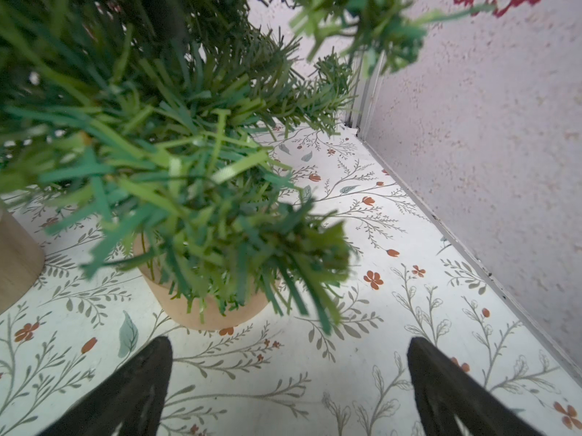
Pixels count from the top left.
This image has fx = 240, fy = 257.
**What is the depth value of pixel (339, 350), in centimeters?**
17.8 cm

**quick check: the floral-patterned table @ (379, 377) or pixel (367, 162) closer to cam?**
The floral-patterned table @ (379, 377)

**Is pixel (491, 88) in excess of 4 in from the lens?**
Yes

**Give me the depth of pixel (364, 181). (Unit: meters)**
0.322 m

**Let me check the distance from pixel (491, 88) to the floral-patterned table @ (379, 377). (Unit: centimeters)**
29.0 cm

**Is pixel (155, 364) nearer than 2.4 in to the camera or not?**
No

